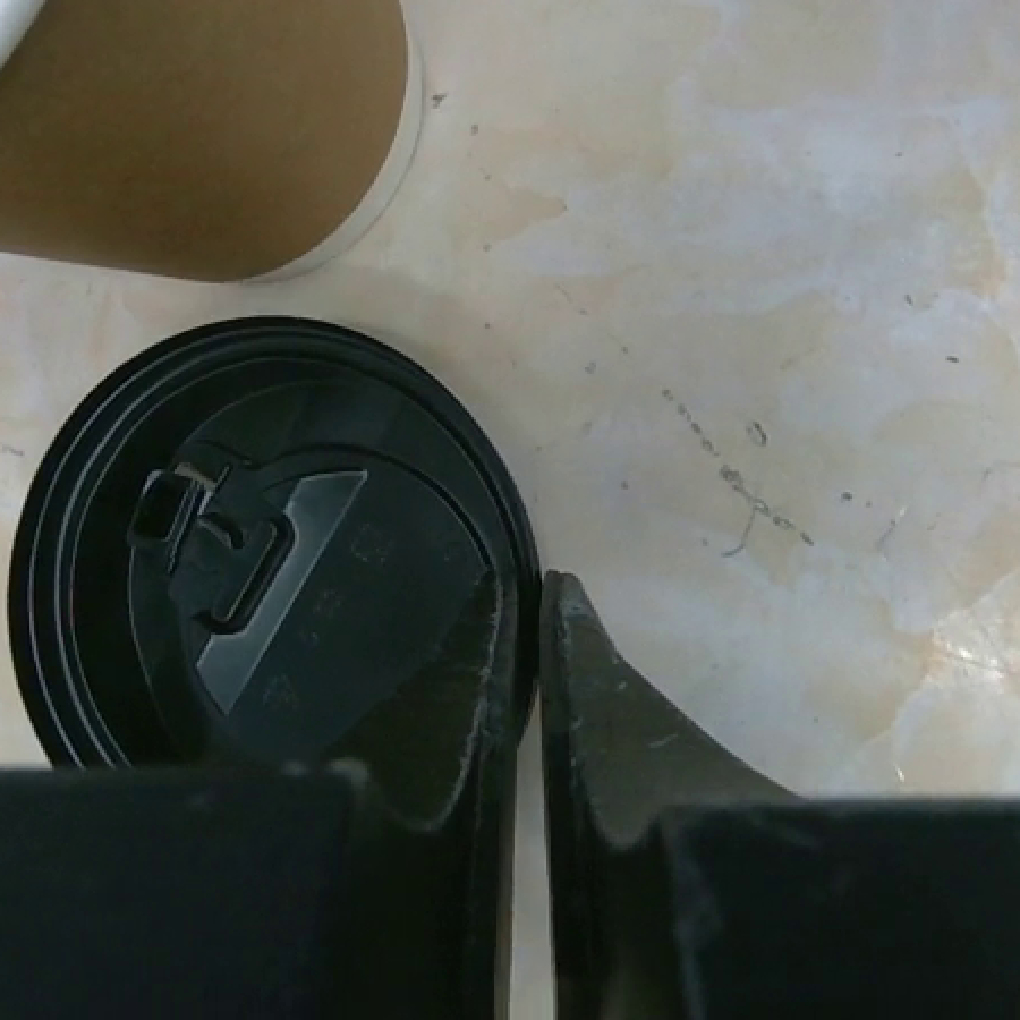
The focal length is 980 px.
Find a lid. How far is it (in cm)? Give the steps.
Position in the image: (270, 542)
Endpoints: (15, 544), (532, 536)
Size in the image = √((532 - 15)² + (544 - 536)²) = 517 px
Actual size ≈ 8.7 cm
Distance = focal length · actual size / size in the image = 980 · 8.7 / 517 = 16.5 cm
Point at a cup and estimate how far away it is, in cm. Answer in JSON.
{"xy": [123, 100], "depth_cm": 10.0}
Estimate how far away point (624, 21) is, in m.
0.158
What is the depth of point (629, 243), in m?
0.157
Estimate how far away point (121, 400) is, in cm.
16.2
